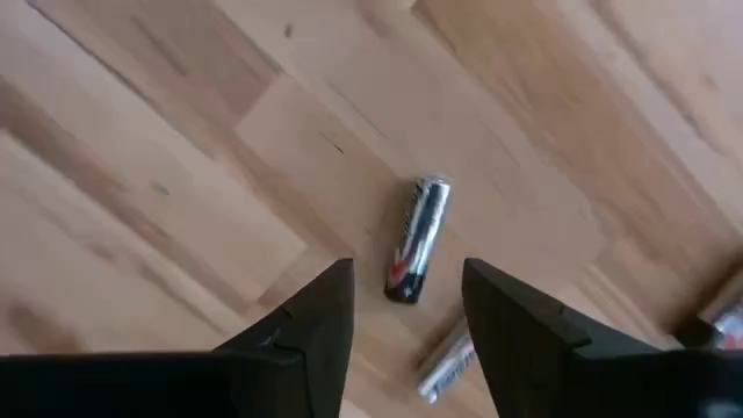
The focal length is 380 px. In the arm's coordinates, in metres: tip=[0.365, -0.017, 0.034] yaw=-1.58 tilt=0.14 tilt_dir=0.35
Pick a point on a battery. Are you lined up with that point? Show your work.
Battery: pixel (426, 210)
Spot straight below the gripper: (411, 240)
Gap right in the image ≈ 0.006 m
Gap up in the image ≈ 0.012 m
Image right, in the arm's axes = (cos(yaw), sin(yaw)) = (cos(-1.58), sin(-1.58)) = (-0.009, -1.000)
Image up, in the arm's axes = (-sin(yaw), cos(yaw)) = (1.000, -0.009)
Move = gap right · image right + gap up · image up = 0.006 · (-0.009, -1.000) + 0.012 · (1.000, -0.009) = (0.012, -0.006) m
Target = tip + move = (0.365, -0.017) + (0.012, -0.006) = (0.377, -0.023) m
Distance to move = √(0.012² + (-0.006)²) = 0.013 m
Lined up (within 0.02 m)? 0.013 < 0.02, so yes
